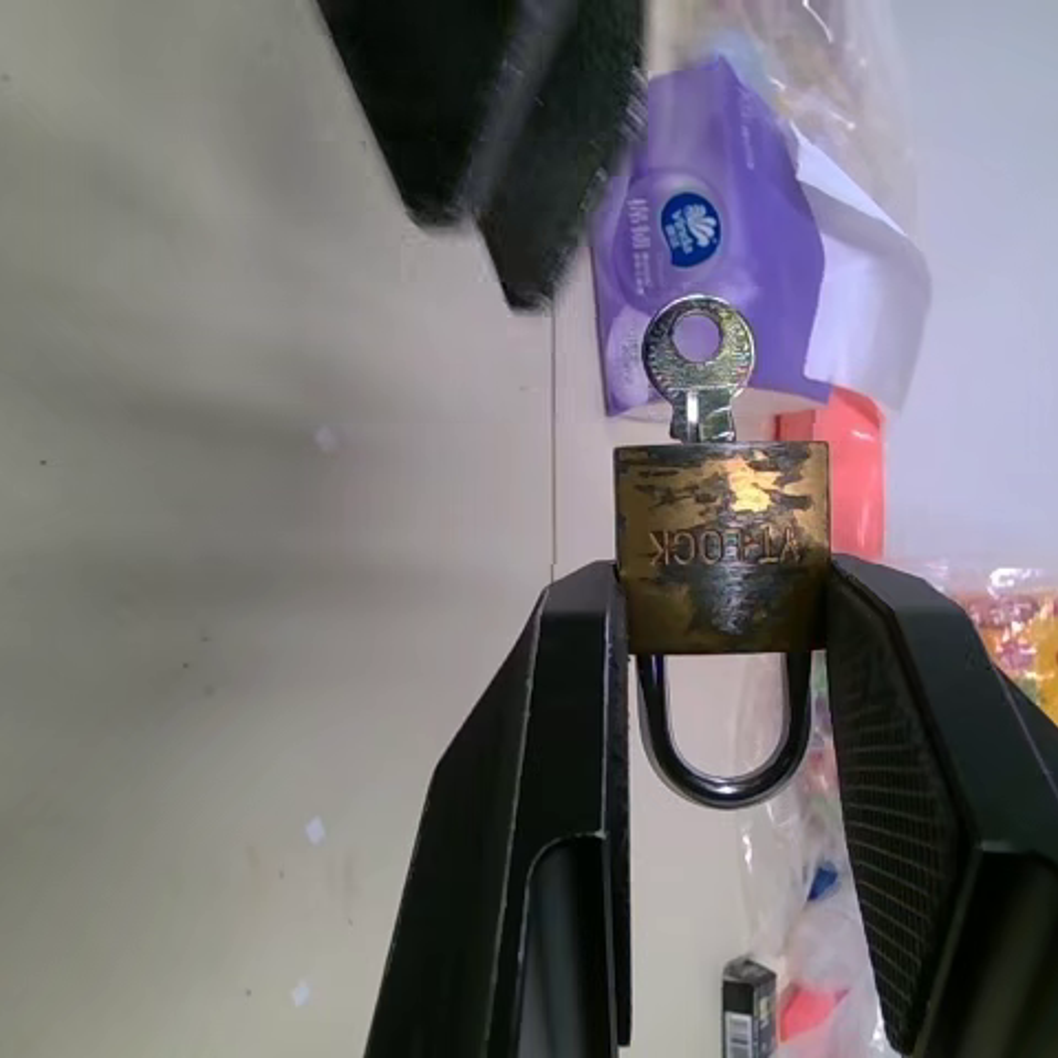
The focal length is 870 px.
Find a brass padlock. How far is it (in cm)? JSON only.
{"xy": [721, 519], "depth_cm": 9.6}
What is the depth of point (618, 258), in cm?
30.4
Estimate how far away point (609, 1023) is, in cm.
6.4
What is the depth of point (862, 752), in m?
0.080
